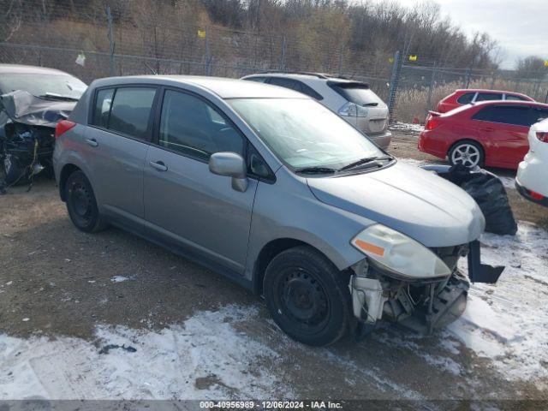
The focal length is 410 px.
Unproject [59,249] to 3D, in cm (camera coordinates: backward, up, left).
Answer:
(-431, -46, 226)

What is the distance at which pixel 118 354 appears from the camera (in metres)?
2.75

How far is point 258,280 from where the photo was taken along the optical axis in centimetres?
314

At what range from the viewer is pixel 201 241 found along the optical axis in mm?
3406

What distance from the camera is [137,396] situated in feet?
7.94

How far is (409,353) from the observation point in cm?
297

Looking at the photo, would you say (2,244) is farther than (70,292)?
Yes

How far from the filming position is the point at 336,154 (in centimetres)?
337

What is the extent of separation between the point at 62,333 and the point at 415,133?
14516 millimetres

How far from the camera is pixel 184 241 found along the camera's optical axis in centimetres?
355

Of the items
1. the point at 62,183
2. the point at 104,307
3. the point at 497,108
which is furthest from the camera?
the point at 497,108

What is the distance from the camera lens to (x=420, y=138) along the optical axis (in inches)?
355

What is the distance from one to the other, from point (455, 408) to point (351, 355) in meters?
0.71

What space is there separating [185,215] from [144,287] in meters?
0.78

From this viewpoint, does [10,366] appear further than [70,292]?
No

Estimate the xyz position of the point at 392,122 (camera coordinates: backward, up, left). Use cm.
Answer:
(-1752, 357, -507)

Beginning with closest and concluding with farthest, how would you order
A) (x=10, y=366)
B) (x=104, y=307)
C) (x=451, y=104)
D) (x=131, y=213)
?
(x=10, y=366), (x=104, y=307), (x=131, y=213), (x=451, y=104)

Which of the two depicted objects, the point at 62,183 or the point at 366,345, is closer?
the point at 366,345

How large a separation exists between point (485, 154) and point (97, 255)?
7.60 metres

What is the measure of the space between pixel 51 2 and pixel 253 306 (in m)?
19.1

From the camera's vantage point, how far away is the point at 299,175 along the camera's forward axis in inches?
114

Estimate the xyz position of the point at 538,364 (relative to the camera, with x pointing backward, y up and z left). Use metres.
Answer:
(-2.94, -1.14, -1.90)

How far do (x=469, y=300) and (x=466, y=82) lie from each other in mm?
20181
